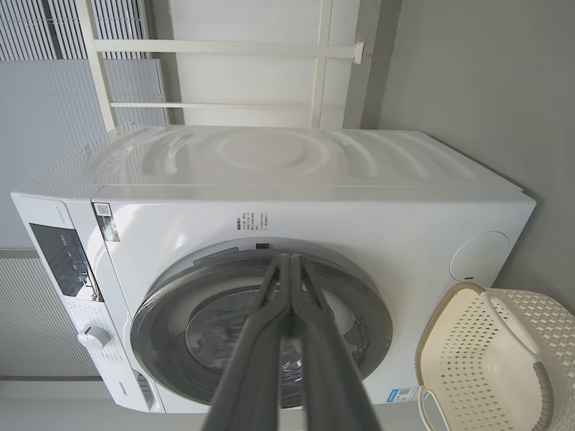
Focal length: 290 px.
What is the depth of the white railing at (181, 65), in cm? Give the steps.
Actual size ≈ 76.6 cm
Edges: (90, 65), (325, 65)
Apparent size = 325 − 90 = 235 px
Distance = focal length × actual size / apparent size = 290 × 76.6 / 235 = 94.5 cm
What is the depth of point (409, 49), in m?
0.848
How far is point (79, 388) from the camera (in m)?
1.810
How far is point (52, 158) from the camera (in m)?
1.173
